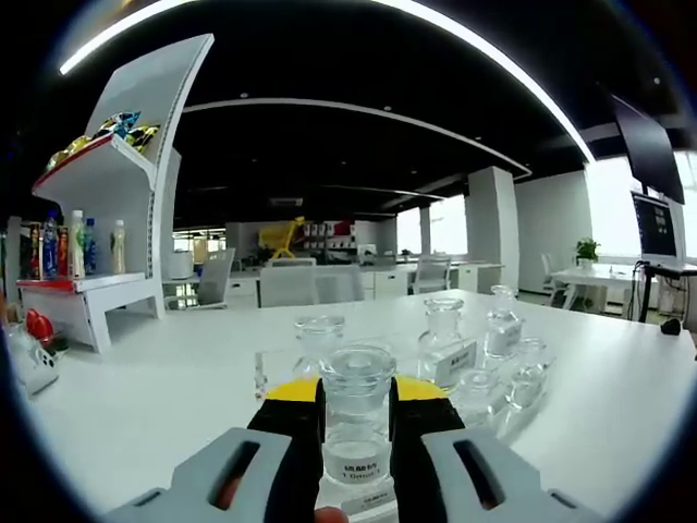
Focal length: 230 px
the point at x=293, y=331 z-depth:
0.58 meters
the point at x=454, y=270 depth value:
2.72 meters
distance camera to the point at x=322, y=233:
5.25 meters
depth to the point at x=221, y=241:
4.68 meters
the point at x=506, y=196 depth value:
3.54 meters
